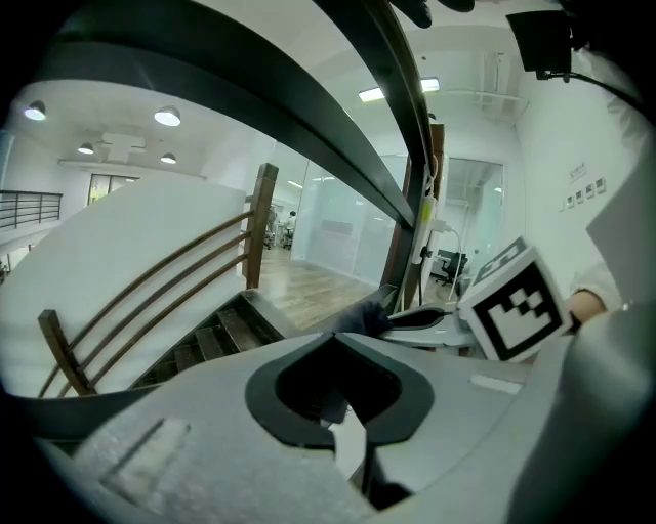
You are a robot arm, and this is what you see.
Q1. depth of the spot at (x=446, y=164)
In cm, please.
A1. roughly 182cm

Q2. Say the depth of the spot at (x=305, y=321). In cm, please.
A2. roughly 114cm

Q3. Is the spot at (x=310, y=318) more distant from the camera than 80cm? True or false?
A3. true

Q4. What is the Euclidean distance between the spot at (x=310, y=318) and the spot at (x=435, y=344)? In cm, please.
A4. roughly 119cm

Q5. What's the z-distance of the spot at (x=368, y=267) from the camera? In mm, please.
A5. roughly 2622mm

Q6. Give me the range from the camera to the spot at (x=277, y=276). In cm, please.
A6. roughly 201cm

